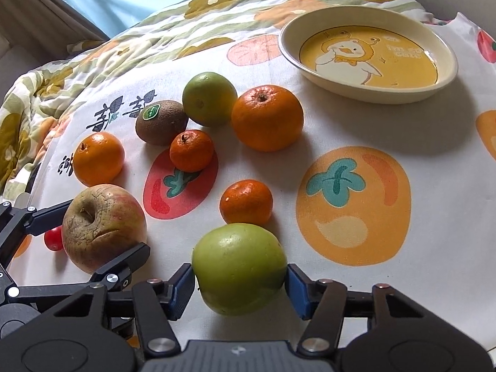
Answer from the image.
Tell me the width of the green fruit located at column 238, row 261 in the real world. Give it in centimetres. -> 4.6 cm
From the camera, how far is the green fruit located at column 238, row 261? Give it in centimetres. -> 12.2 cm
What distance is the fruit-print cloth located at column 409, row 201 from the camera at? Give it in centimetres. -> 16.3 cm
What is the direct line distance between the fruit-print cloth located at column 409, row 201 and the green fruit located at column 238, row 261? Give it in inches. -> 5.4 in
